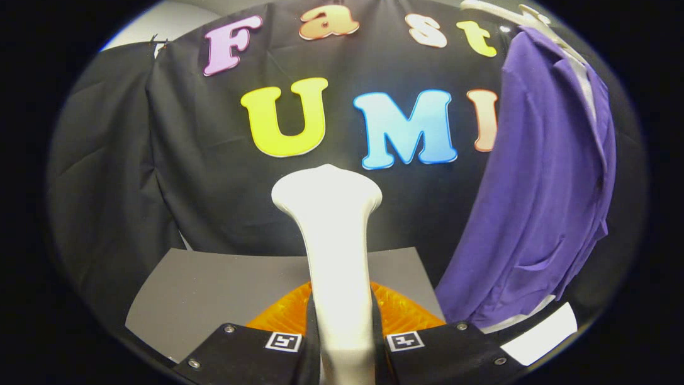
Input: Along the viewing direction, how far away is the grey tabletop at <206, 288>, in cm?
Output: The grey tabletop at <206, 288> appears at a camera distance of 25.5 cm.
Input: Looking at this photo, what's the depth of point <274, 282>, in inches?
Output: Point <274, 282> has a depth from the camera of 11.0 in.
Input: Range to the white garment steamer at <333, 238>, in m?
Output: The depth of the white garment steamer at <333, 238> is 0.126 m.
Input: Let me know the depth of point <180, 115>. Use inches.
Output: Relative to the camera, point <180, 115> sits at a depth of 21.9 in.
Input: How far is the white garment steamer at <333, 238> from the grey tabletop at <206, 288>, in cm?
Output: Taking depth into account, the white garment steamer at <333, 238> and the grey tabletop at <206, 288> are 30.0 cm apart.
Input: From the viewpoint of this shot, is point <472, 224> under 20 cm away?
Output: no
